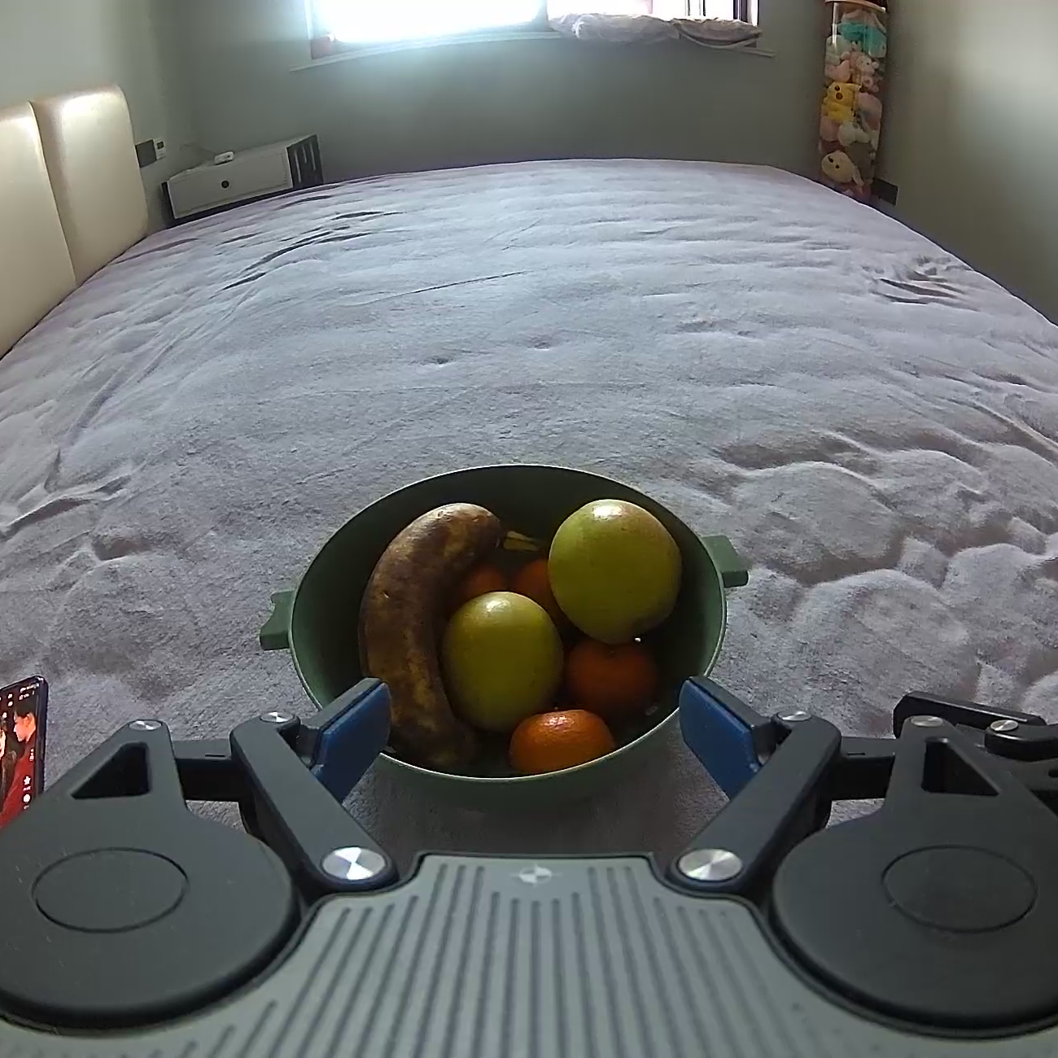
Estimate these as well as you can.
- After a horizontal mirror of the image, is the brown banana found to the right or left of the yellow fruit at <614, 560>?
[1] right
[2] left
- [1] right
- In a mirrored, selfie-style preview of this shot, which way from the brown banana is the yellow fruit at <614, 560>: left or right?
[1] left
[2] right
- [1] left
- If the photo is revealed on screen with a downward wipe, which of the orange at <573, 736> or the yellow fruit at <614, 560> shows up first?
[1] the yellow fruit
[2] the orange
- [1] the yellow fruit
